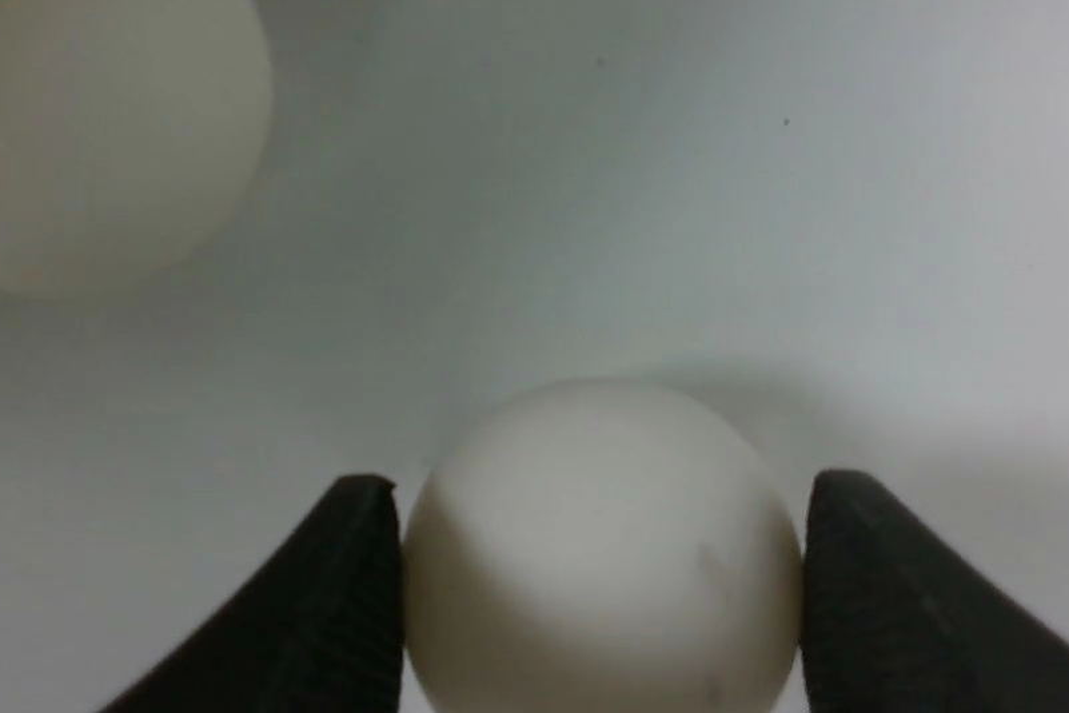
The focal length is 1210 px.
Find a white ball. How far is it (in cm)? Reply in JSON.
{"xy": [602, 550], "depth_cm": 10.8}
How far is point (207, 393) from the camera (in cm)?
13.0
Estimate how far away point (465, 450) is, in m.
0.12
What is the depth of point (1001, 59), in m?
0.15
